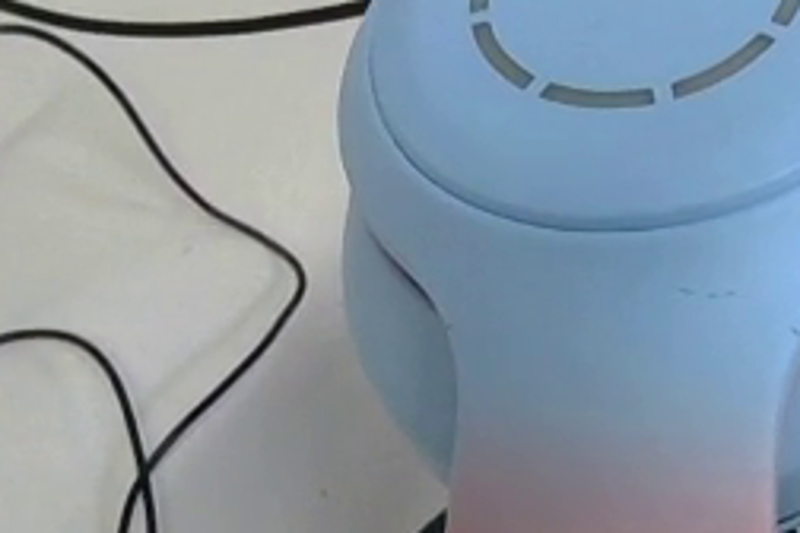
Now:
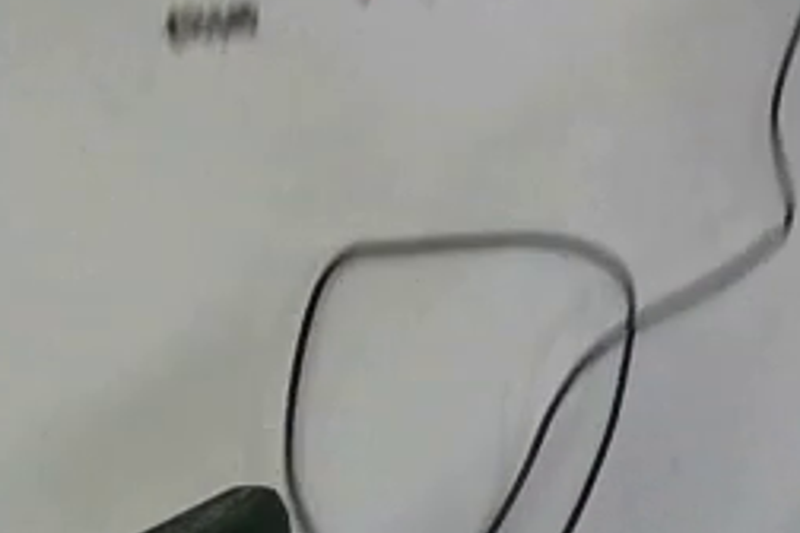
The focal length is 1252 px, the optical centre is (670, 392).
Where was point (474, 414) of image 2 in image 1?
[96, 486]
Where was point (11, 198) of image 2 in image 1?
out of view
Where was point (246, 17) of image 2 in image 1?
out of view
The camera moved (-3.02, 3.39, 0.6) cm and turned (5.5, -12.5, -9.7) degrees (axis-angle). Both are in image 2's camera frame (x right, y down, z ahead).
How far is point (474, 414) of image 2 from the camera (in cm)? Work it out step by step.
Same point in image 1: (96, 486)
Lens distortion: small
Corrected for the turn = (96, 486) rotated by (-5.5, 12.5, 9.7) degrees = (380, 527)
Parallax in y = 527 - 414 = 113 px
Pixels from centre = 527 - 392 = 135 px
Depth = (focal length · move down - pixels from centre · move ahead) / parallax = (1252 · 3.39 - 135 · 0.6) / 113 = (4244.28 - 81) / 113 = 4163.28 / 113 = 36.8 cm
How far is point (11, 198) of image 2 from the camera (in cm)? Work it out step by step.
Same point in image 1: out of view, so can't triangulate
Estimated depth ≈ 33.7 cm
